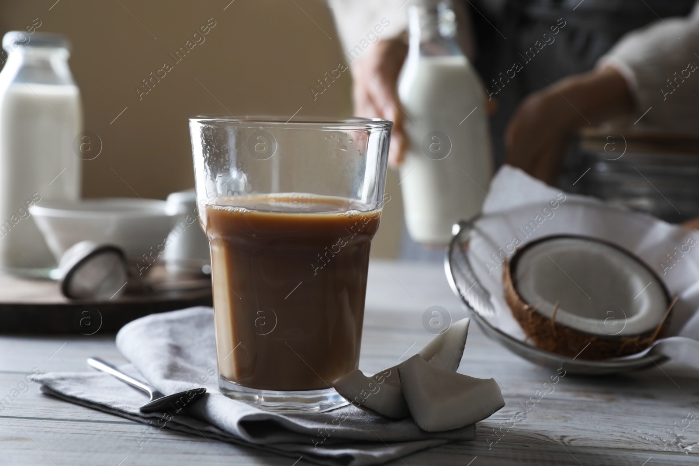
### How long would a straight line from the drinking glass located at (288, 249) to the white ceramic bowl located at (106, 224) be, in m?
approximately 0.31 m

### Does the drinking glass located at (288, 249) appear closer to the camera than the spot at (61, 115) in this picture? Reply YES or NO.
YES

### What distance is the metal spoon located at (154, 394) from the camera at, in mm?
approximately 476 mm

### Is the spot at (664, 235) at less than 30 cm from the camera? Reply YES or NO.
NO

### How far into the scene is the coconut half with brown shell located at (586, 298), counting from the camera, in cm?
approximately 58 cm

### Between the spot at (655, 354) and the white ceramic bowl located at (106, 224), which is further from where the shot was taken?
the white ceramic bowl located at (106, 224)

